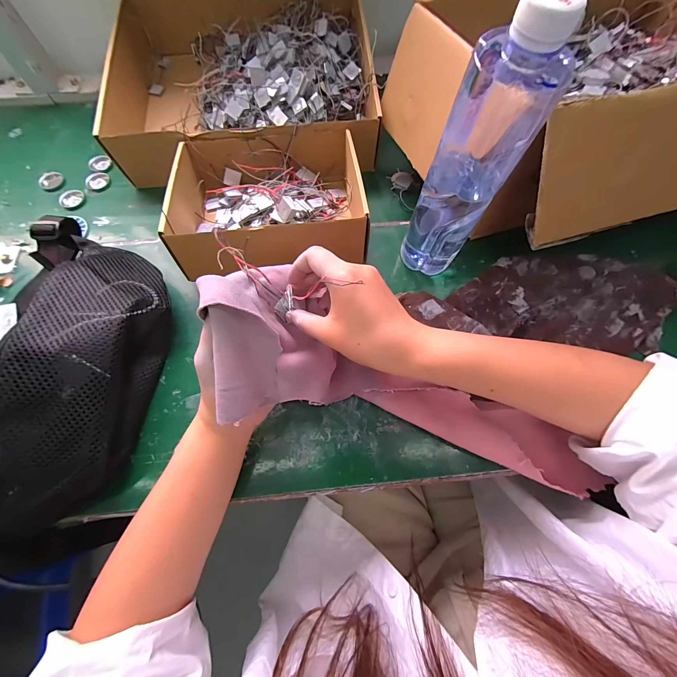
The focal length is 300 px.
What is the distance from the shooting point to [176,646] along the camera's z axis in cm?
21.3

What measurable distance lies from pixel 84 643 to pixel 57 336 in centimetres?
21.7

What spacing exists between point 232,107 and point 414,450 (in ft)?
1.67

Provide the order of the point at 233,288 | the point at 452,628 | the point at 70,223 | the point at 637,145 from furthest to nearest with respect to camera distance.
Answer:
the point at 70,223
the point at 452,628
the point at 637,145
the point at 233,288

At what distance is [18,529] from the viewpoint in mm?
249

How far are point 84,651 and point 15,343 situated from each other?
221 mm

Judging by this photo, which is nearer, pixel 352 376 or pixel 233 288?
pixel 233 288

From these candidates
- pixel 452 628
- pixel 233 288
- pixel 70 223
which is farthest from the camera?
pixel 70 223

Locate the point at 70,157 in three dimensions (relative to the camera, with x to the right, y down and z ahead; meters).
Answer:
(-0.410, -0.276, 0.460)

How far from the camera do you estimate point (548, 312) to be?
339 millimetres

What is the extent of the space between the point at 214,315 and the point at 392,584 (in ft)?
1.00

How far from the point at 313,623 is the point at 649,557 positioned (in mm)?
236

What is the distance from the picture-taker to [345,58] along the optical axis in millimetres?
438

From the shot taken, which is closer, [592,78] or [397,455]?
[397,455]

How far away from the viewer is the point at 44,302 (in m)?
0.26

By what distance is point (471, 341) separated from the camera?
0.22m

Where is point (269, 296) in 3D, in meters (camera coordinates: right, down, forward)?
(-0.060, -0.036, 0.261)

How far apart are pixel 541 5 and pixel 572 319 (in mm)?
282

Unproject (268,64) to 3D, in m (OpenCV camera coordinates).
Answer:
(-0.098, -0.385, 0.423)

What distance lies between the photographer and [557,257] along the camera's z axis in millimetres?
365

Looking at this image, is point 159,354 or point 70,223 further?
point 70,223

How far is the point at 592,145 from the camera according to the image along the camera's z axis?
255mm

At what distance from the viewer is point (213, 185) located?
0.41 metres
